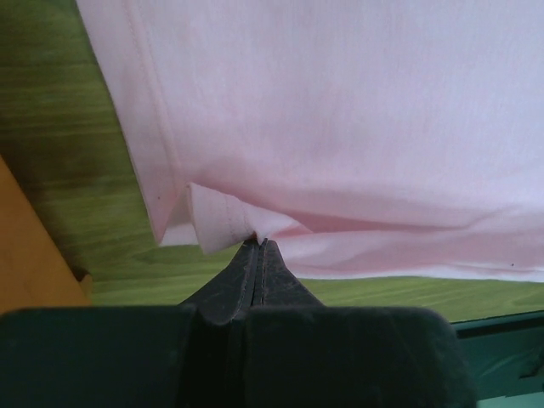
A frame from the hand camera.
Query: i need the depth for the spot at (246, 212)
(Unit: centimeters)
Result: About 18.0 cm.
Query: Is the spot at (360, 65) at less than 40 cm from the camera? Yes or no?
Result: Yes.
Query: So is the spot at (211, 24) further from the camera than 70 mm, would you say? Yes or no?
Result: Yes.
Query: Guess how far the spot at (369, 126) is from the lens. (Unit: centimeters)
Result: About 18.2 cm.
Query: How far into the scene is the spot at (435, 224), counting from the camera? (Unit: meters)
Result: About 0.227 m.
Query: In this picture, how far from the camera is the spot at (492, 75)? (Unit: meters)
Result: About 0.178 m.
